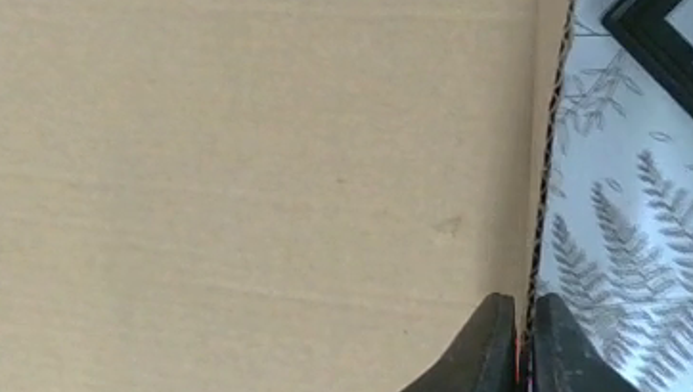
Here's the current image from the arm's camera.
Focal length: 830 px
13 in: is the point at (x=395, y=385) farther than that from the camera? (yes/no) no
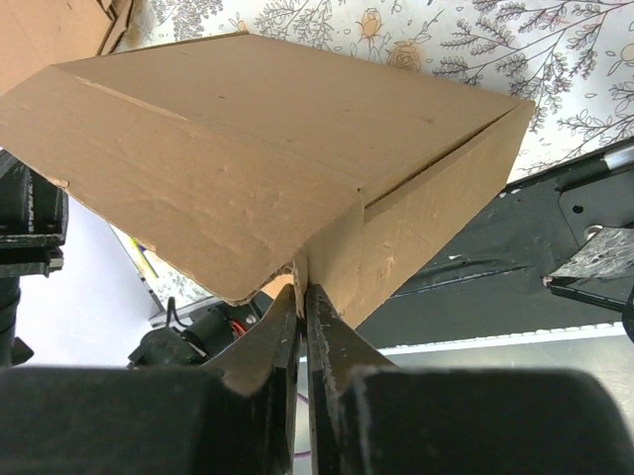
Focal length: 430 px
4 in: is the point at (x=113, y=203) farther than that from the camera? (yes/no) yes
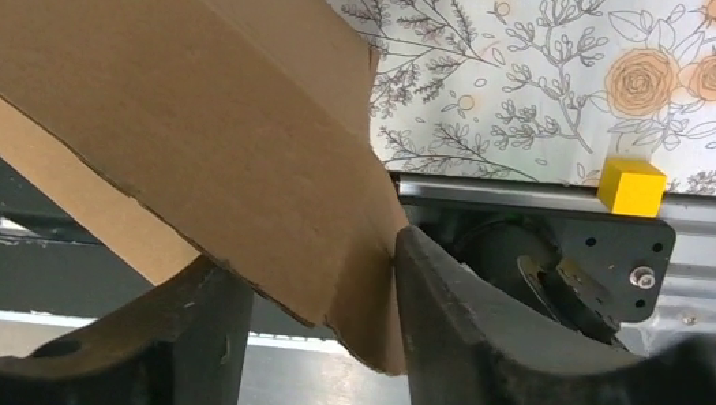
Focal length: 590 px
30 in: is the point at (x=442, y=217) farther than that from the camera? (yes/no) no
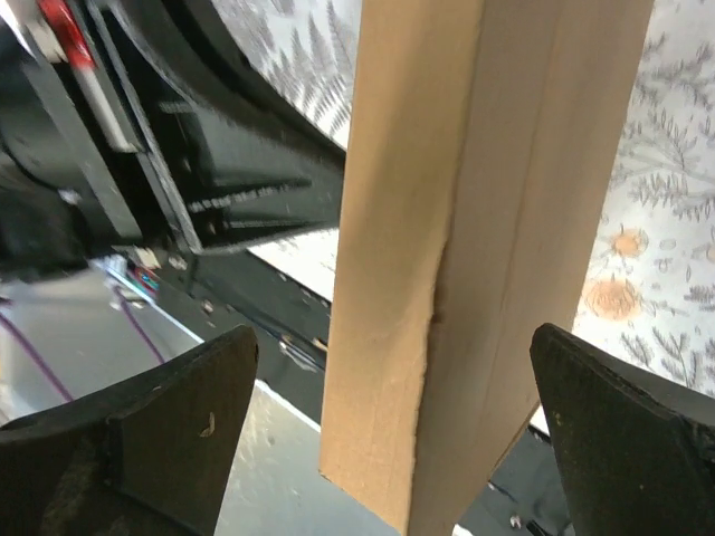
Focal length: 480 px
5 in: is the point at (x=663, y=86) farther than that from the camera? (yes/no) yes
